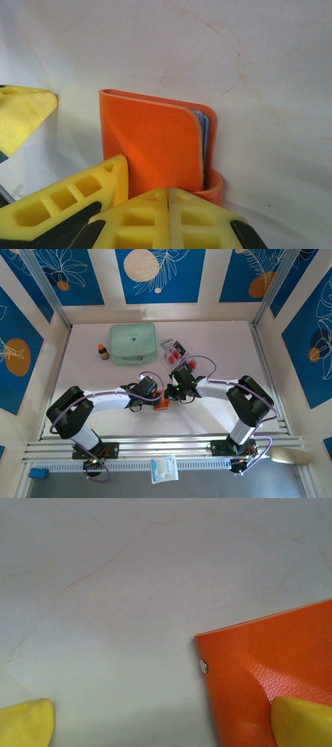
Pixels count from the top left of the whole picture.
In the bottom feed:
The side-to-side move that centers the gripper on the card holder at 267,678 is 1.8 inches to the right.
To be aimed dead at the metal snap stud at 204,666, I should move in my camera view up.
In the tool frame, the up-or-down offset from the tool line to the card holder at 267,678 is 0.5 inches up.
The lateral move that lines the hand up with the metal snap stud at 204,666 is 0.8 inches to the right.
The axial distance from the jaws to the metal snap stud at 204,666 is 0.4 inches.
